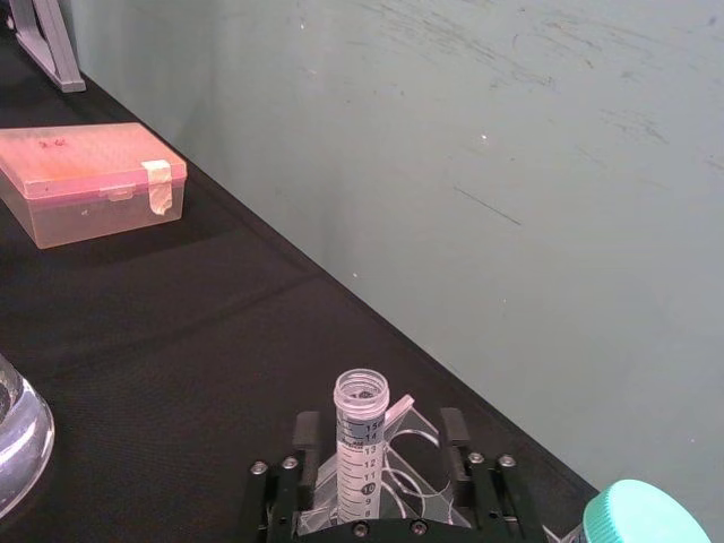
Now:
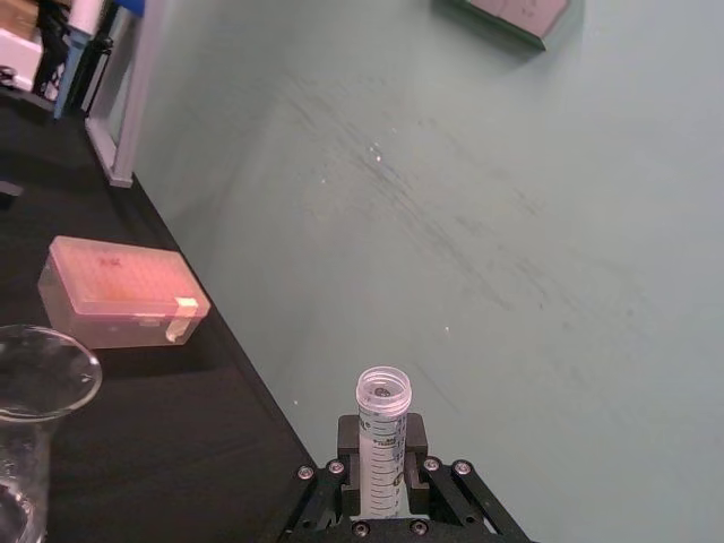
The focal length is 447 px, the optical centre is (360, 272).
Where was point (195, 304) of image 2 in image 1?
[166, 165]
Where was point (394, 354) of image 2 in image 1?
[435, 187]
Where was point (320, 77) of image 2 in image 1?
out of view
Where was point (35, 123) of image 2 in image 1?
out of view
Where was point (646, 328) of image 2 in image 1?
out of view
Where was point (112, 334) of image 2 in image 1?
[88, 219]
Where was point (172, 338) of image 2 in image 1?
[161, 212]
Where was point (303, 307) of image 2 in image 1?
[329, 174]
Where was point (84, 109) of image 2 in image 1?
[10, 26]
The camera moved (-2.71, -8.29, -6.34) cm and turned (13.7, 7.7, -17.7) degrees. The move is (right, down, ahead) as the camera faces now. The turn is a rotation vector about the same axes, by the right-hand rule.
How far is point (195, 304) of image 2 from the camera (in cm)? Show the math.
Same point in image 1: (166, 165)
Lens distortion: small
With the camera's turn undone = (166, 165) rotated by (-13.7, -7.7, 17.7) degrees = (129, 205)
Shift in y = 205 - 304 = -99 px
Pixels from centre = 205 - 272 = -67 px
Depth = (focal length × move down - pixels from centre × move ahead) / shift = (447 × (-8.29) - (-67) × (-6.34)) / (-99) = (-3705.63 - 424.78) / (-99) = -4130.41 / (-99) = 41.7 cm
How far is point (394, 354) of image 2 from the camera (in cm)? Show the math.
Same point in image 1: (435, 187)
Lens distortion: small
With the camera's turn undone = (435, 187) rotated by (-13.7, -7.7, 17.7) degrees = (380, 311)
Shift in y = 311 - 354 = -43 px
Pixels from centre = 311 - 272 = 39 px
Depth = (focal length × move down - pixels from centre × move ahead) / shift = (447 × (-8.29) - 39 × (-6.34)) / (-43) = (-3705.63 - (-247.26)) / (-43) = -3458.37 / (-43) = 80.4 cm
